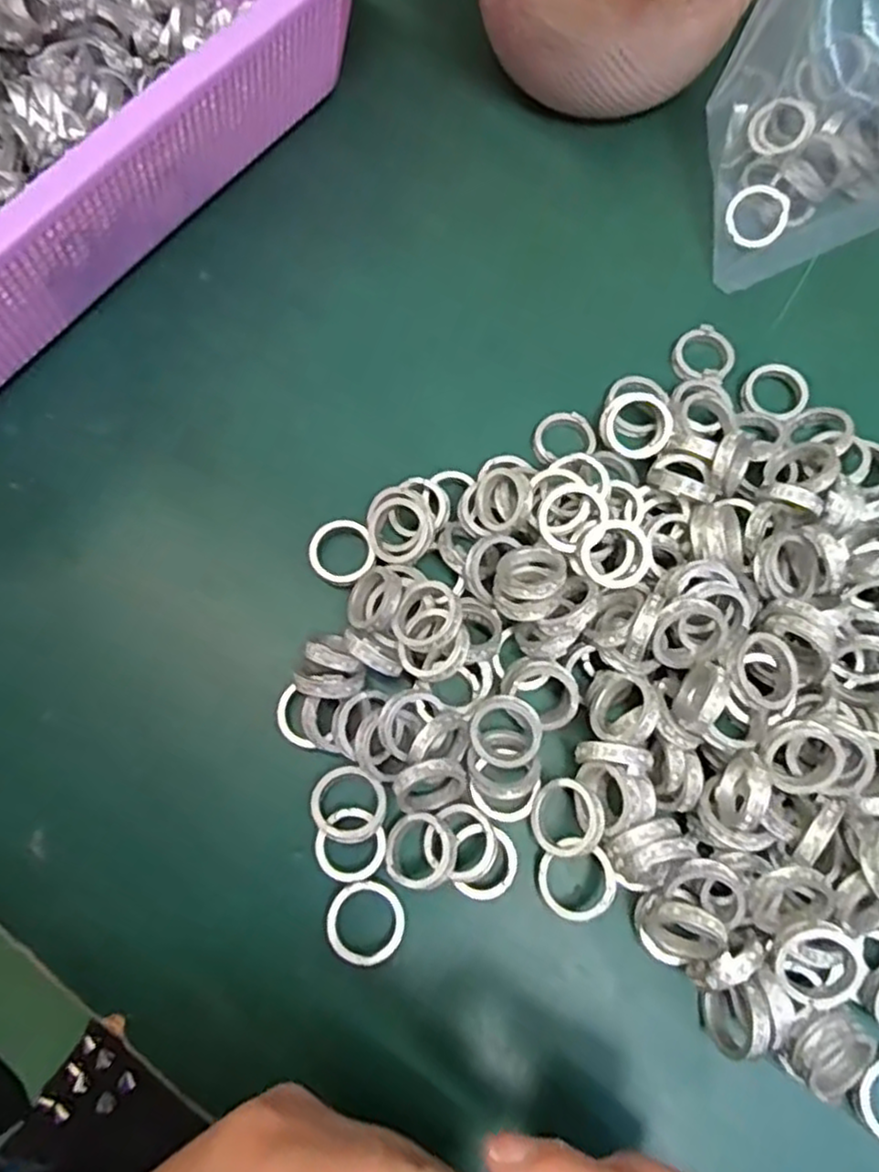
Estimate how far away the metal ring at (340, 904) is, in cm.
23.8
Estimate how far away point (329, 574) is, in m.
0.269
